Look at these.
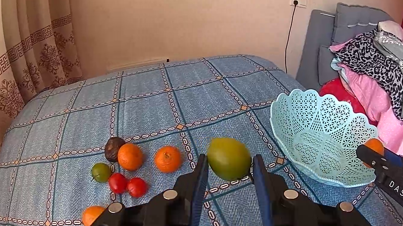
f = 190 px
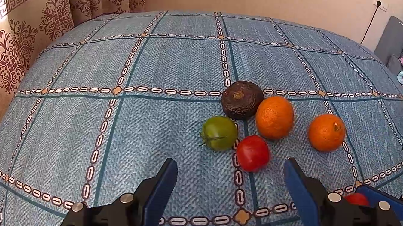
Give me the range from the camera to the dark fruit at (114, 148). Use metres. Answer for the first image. About 0.238 m.
